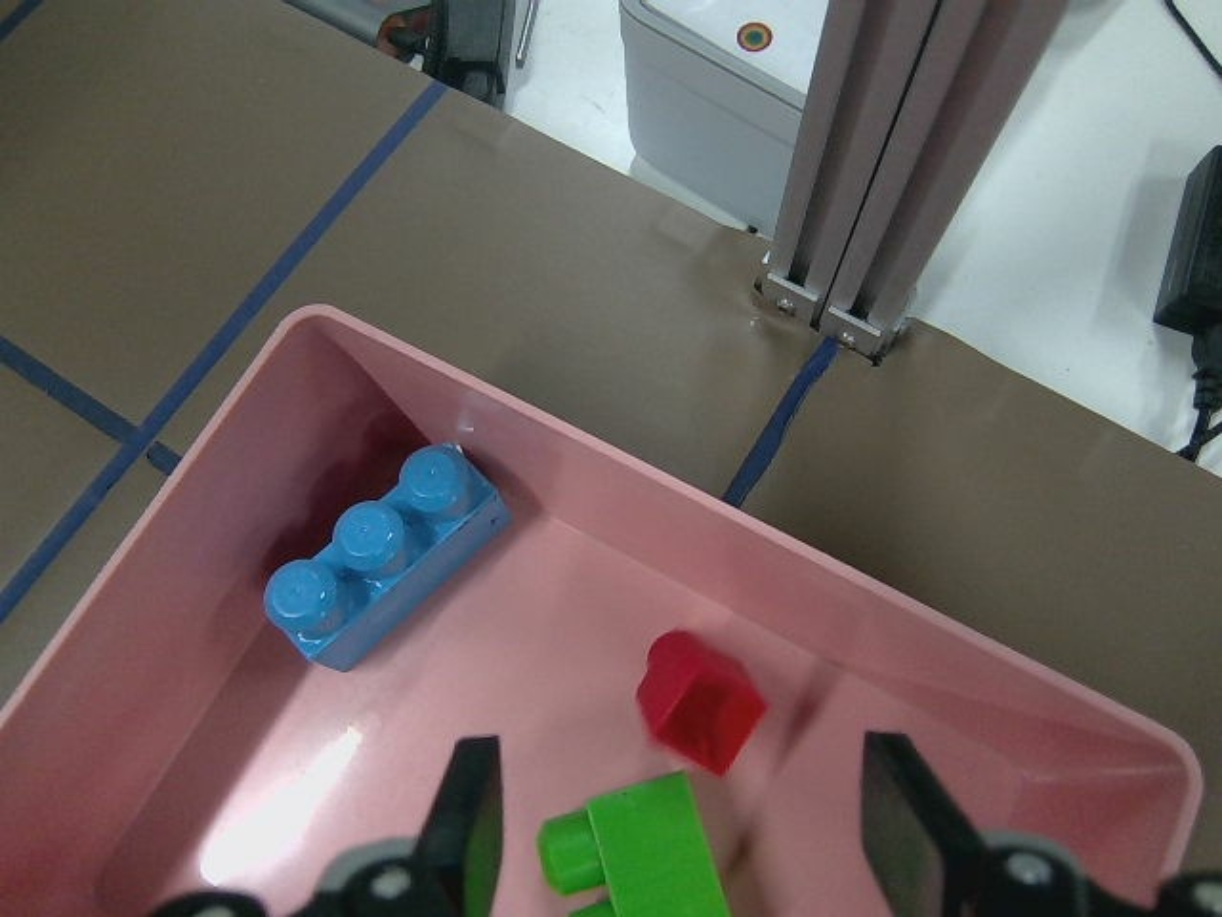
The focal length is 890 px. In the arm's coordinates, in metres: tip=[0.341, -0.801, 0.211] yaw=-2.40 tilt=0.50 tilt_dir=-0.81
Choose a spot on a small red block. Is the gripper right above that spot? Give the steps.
Small red block: at (701, 705)
Spot straight below the gripper: (663, 805)
Error right in the picture: about 0.016 m
Error up in the picture: about 0.035 m
Picture right, in the arm's axes = (cos(yaw), sin(yaw)) = (cos(-2.40), sin(-2.40)) = (-0.737, -0.675)
Picture up, in the arm's axes = (-sin(yaw), cos(yaw)) = (0.675, -0.737)
Move = error right * picture right + error up * picture up = 0.016 * (-0.737, -0.675) + 0.035 * (0.675, -0.737) = (0.012, -0.037) m
Goal = tip + move = (0.341, -0.801) + (0.012, -0.037) = (0.353, -0.838) m
Length of the move = sqrt(0.012^2 + (-0.037)^2) = 0.039 m
Lined up (within 0.02 m)? 0.039 >= 0.02, so no
